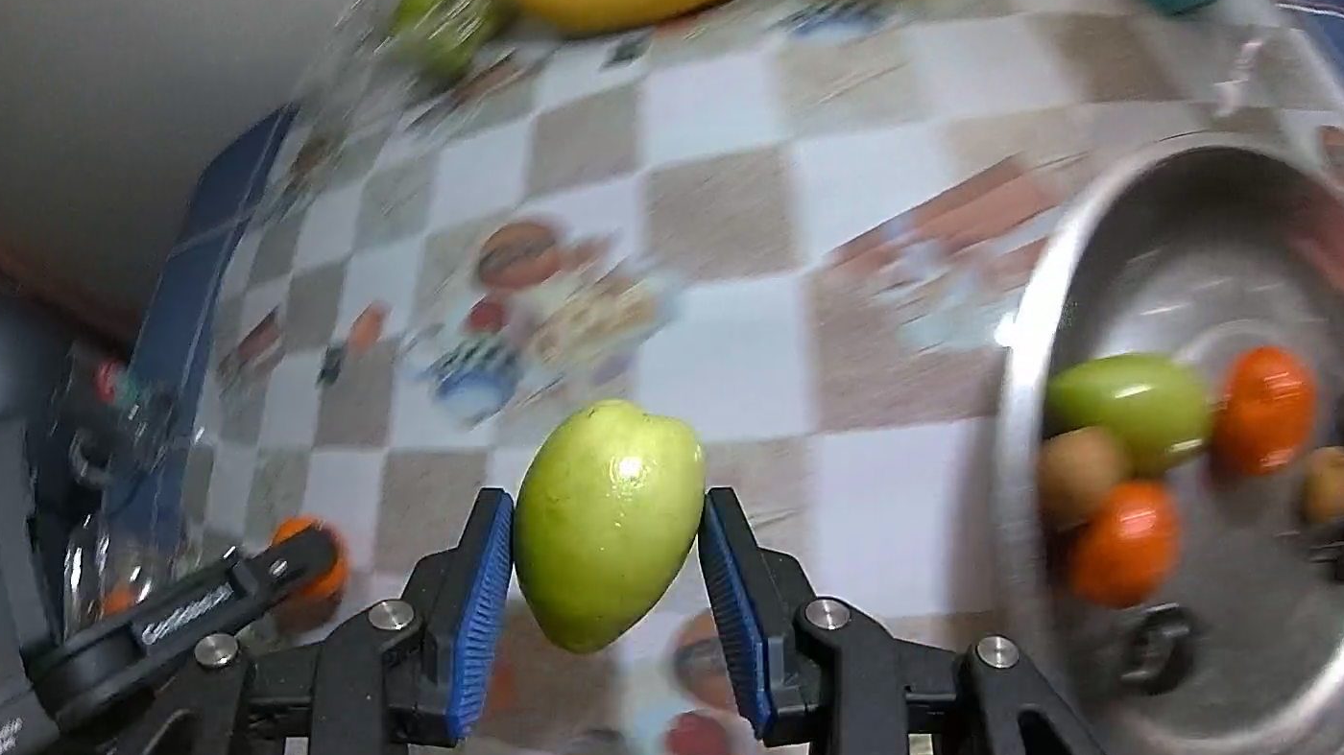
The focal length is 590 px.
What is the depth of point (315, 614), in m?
0.265
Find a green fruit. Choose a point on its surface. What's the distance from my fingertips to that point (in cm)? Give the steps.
Where the fingertips would meet: at (604, 516), depth ≈ 12.9 cm
Green fruit: at (611, 501), depth ≈ 10.4 cm
Ahead = object depth − fingertip depth = 10.4 − 12.9 = -2.5 cm
Right of the fingertips ≈ 0.1 cm
Down from the fingertips ≈ -1.0 cm
Distance = √(ahead² + right² + down²) = √((-2.5)² + 0.1² + (-1.0)²) = 2.7 cm
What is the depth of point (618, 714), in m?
0.182
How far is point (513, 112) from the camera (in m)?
0.322
